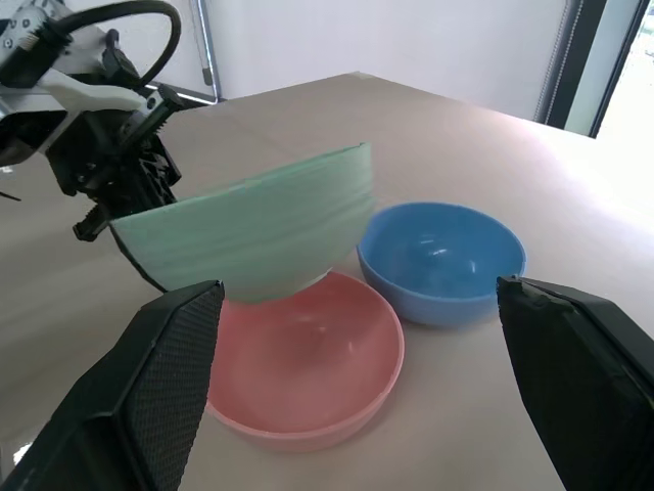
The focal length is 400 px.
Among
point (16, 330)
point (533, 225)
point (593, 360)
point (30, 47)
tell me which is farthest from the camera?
point (533, 225)

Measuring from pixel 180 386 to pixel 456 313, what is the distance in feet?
0.822

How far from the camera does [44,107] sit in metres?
0.205

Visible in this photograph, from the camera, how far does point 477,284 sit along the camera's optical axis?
0.342 meters

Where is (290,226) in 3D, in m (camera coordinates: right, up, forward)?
(-0.014, 0.009, 0.181)

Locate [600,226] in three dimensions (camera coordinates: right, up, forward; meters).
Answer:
(0.297, 0.021, 0.425)

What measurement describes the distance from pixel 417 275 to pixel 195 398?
0.303 m

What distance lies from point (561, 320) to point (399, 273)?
11.26 inches

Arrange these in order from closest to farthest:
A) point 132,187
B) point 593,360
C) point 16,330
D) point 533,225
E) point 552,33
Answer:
point 593,360 → point 132,187 → point 16,330 → point 533,225 → point 552,33

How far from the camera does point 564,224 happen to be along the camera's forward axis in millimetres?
430

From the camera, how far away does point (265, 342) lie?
0.297 m

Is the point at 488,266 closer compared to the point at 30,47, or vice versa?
the point at 30,47

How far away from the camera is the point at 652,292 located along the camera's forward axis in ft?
1.134

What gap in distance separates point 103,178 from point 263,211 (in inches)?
5.19

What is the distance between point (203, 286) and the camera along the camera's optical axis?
93mm

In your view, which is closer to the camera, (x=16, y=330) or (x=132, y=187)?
(x=132, y=187)

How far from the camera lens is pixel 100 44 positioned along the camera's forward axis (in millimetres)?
236

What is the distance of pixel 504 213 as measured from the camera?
17.69 inches

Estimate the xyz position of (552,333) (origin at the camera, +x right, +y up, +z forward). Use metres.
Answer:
(0.043, -0.016, 0.075)

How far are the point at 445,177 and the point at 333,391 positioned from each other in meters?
0.345

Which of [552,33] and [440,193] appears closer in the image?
[440,193]

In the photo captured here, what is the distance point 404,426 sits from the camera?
0.834 ft

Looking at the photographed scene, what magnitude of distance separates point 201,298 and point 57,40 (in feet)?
0.591
